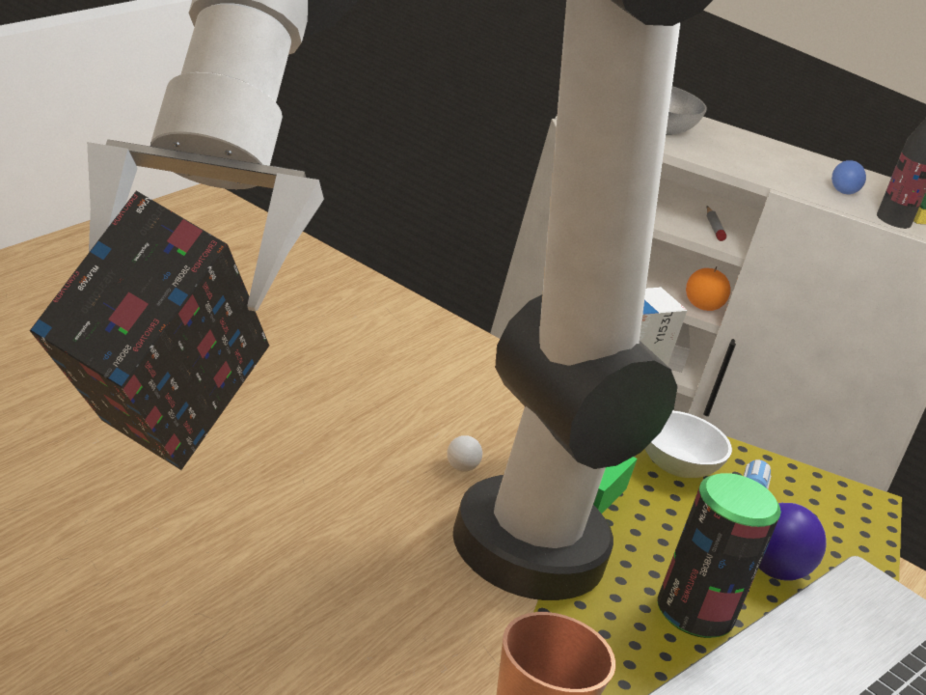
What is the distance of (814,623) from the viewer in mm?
1313

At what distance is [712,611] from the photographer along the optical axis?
4.138 ft

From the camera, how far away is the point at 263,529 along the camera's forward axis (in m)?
1.266

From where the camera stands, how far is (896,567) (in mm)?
1437

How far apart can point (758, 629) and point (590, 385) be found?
274 mm

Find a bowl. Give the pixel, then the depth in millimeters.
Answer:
(689, 447), 1517 millimeters

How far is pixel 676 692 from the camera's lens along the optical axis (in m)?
1.195

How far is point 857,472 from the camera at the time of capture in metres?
2.794

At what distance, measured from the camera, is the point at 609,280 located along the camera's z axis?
1.139m

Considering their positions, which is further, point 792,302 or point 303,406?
point 792,302

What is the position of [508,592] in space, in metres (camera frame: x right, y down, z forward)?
(0.037, 0.195, 1.270)

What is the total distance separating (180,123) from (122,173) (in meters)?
0.053

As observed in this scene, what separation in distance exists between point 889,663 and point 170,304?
0.704 metres

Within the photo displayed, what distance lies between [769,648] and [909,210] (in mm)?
1488

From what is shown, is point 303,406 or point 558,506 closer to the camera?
point 558,506

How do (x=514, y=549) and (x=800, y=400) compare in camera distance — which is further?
(x=800, y=400)

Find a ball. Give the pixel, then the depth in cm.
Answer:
(464,453), 138.4 cm

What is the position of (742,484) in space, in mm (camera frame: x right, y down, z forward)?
(221, 108, 1260)

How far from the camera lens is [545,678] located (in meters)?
1.152
